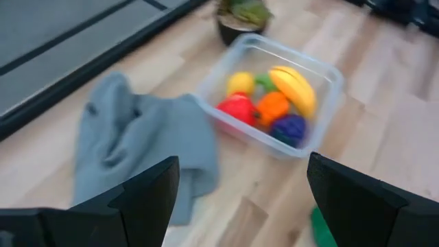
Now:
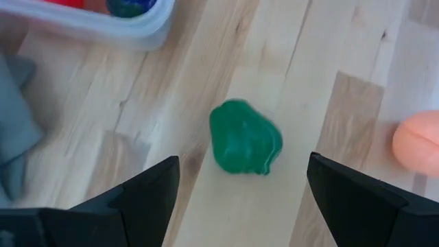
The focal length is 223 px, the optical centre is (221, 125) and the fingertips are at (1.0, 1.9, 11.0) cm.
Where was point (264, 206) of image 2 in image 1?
out of view
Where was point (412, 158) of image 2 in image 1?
out of view
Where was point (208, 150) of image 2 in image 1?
[304, 231]
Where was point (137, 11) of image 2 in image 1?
[288, 141]
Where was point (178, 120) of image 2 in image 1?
[287, 205]
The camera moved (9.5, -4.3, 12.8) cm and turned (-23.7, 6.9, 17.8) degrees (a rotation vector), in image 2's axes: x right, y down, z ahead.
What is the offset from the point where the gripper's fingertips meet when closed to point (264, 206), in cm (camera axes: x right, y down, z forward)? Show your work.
In image 1: out of view, so can't triangulate
Depth by eye ≈ 18.0 cm
Right of the camera = (x − centre x) × depth / focal length = (264 − 221) × 18.0 / 223 = 3.5 cm
Down from the camera = (y − centre y) × depth / focal length = (206 − 125) × 18.0 / 223 = 6.5 cm
Offset = (right, down, depth) − fingertips = (3.5, 6.5, 18.0) − (1.0, 1.9, 11.0) = (2.5, 4.6, 7.0) cm
Between the fingers? no
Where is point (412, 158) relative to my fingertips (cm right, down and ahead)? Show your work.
In image 1: out of view, so can't triangulate
Depth by eye ≈ 16.3 cm
Right of the camera ≈ 14.2 cm
Down from the camera ≈ 2.5 cm
Offset = (right, down, depth) − fingertips = (14.2, 2.5, 16.3) − (1.0, 1.9, 11.0) = (13.2, 0.6, 5.3) cm
Between the fingers? no
